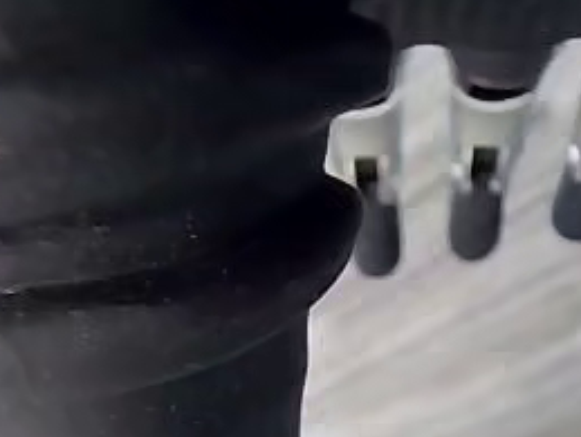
[request] How far from the camera would you say pixel (72, 352) is?
A: 5 cm
B: 4 cm
[reply] A
[request] Distance of pixel (366, 393) from the lens?
A: 200 cm
B: 72 cm
C: 120 cm
[reply] B
[request] Say the depth of pixel (317, 406).
A: 77 cm
B: 144 cm
C: 269 cm
D: 504 cm
[reply] A
[request] depth of pixel (21, 106)
A: 3 cm
B: 2 cm
C: 1 cm
D: 5 cm
[reply] D
[request] Give me the direct distance from pixel (344, 86) to pixel (317, 406).
A: 113 cm
B: 74 cm
[reply] B
[request] how far away is pixel (88, 283) from the camera in this shot
A: 6 cm
B: 3 cm
[reply] A
[request] What distance separates pixel (310, 285) from the camera?
A: 65 cm
B: 6 cm
C: 14 cm
D: 30 cm
[reply] B
